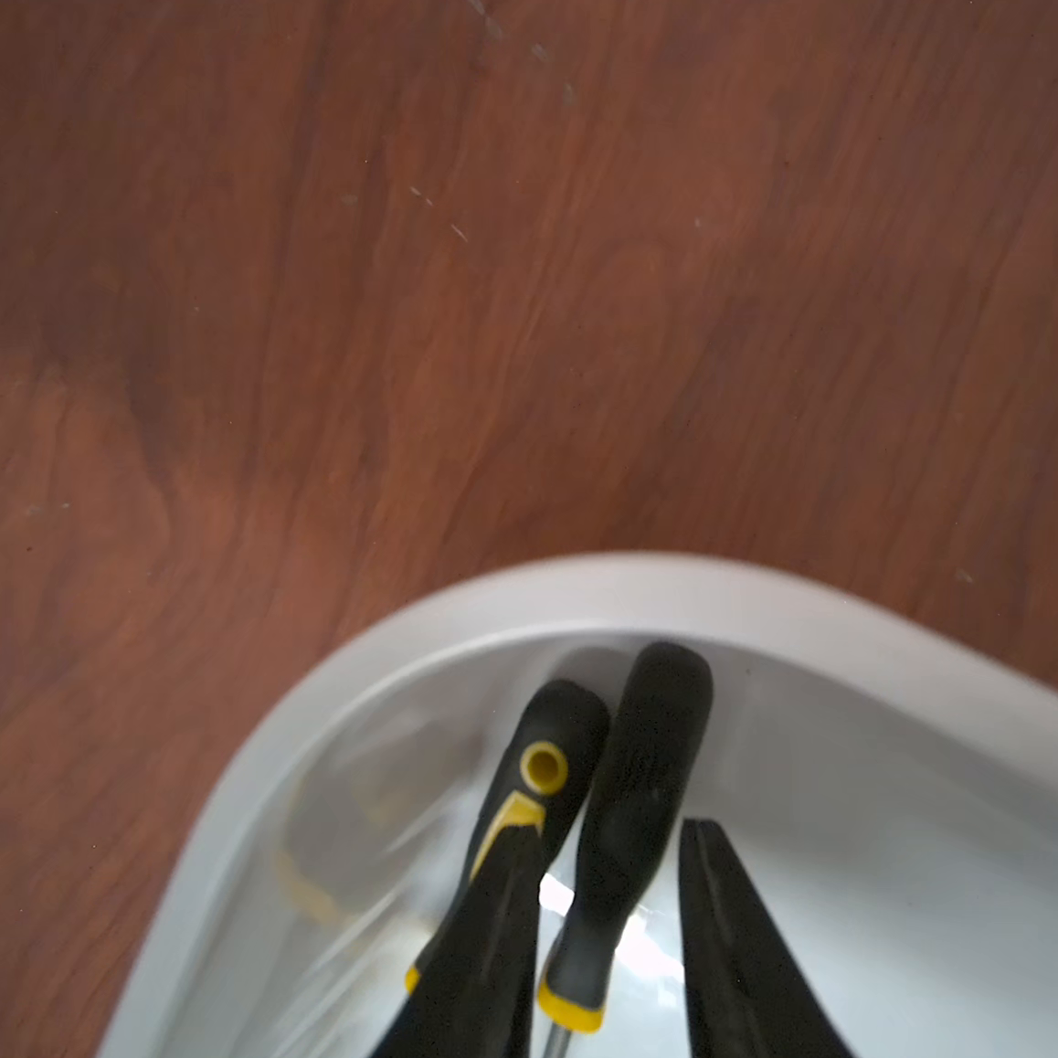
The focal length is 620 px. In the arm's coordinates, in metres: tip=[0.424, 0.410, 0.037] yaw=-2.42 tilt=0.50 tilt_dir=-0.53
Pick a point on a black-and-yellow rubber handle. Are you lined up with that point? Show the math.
Black-and-yellow rubber handle: pixel (664, 748)
Where the gripper would land: (625, 866)
Offset right in the picture ≈ 0.007 m
Offset up in the picture ≈ 0.017 m
Picture right, in the arm's axes = (cos(yaw), sin(yaw)) = (cos(-2.42), sin(-2.42)) = (-0.751, -0.661)
Picture up, in the arm's axes = (-sin(yaw), cos(yaw)) = (0.661, -0.751)
Move = offset right × picture right + offset up × picture up = 0.007 × (-0.751, -0.661) + 0.017 × (0.661, -0.751) = (0.006, -0.017) m
Target = tip + move = (0.424, 0.410) + (0.006, -0.017) = (0.430, 0.393) m
Distance to move = √(0.006² + (-0.017)²) = 0.018 m
Lined up (within 0.02 m)? 0.018 < 0.02, so yes
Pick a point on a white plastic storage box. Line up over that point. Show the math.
White plastic storage box: pixel (1036, 897)
Where the gripper would land: (625, 866)
Offset right in the picture ≈ 0.067 m
Offset up in the picture ≈ -0.008 m
Picture right, in the arm's axes = (cos(yaw), sin(yaw)) = (cos(-2.42), sin(-2.42)) = (-0.751, -0.661)
Picture up, in the arm's axes = (-sin(yaw), cos(yaw)) = (0.661, -0.751)
Move = offset right × picture right + offset up × picture up = 0.067 × (-0.751, -0.661) + (-0.008) × (0.661, -0.751) = (-0.056, -0.038) m
Target = tip + move = (0.424, 0.410) + (-0.056, -0.038) = (0.368, 0.372) m
Distance to move = √((-0.056)² + (-0.038)²) = 0.068 m
Lined up before moving (within 0.02 m)? 0.068 ≥ 0.02, so no
